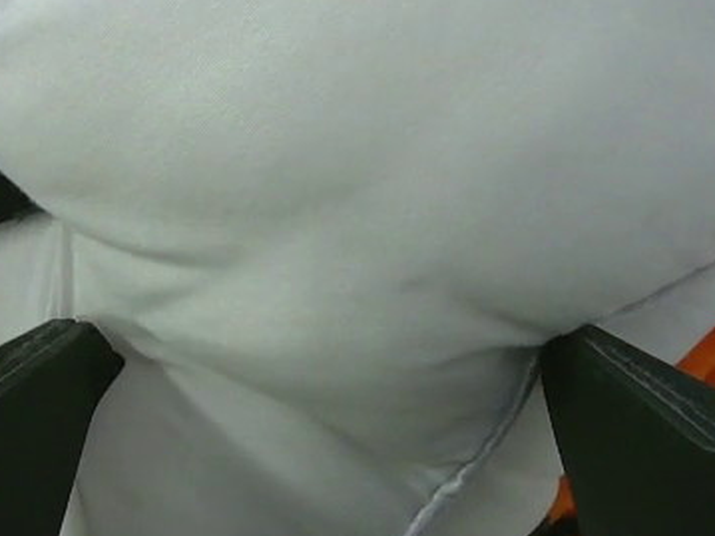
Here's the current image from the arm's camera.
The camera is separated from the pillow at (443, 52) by 12 centimetres.
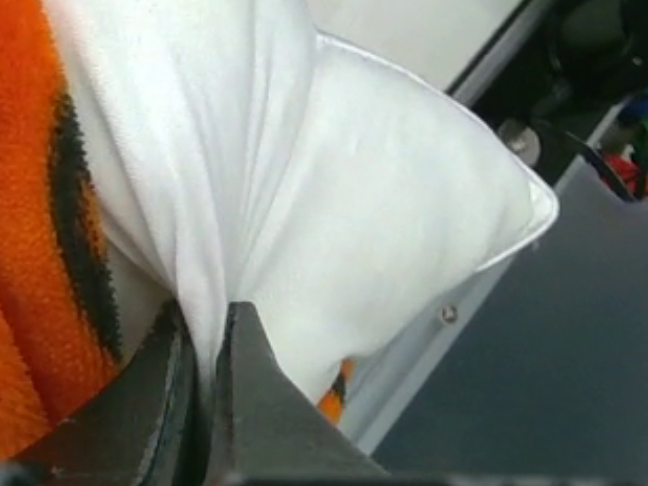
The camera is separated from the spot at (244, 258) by 14 centimetres.
